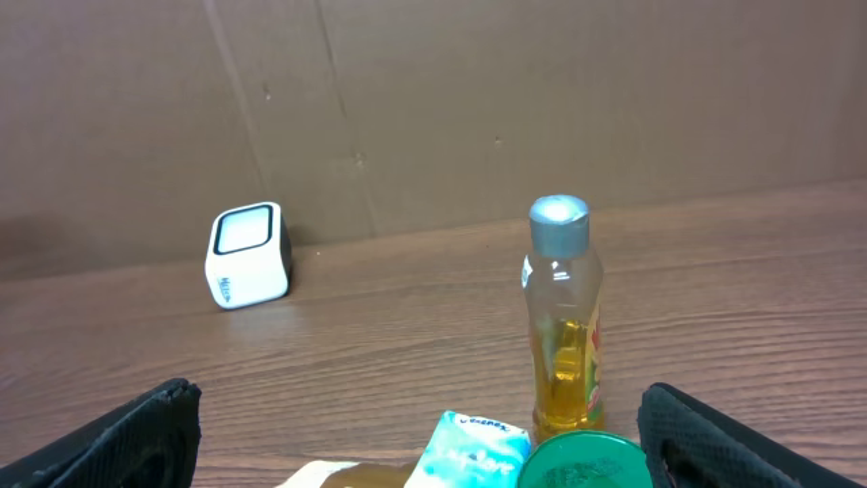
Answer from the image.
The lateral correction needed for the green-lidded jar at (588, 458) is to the right.
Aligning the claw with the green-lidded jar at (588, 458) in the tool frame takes 2.7 in right and 3.7 in down.
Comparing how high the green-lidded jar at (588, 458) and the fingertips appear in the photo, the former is lower.
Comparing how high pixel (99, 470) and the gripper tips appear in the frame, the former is lower.
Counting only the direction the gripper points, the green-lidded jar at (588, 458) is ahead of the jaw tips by 2.5 in.
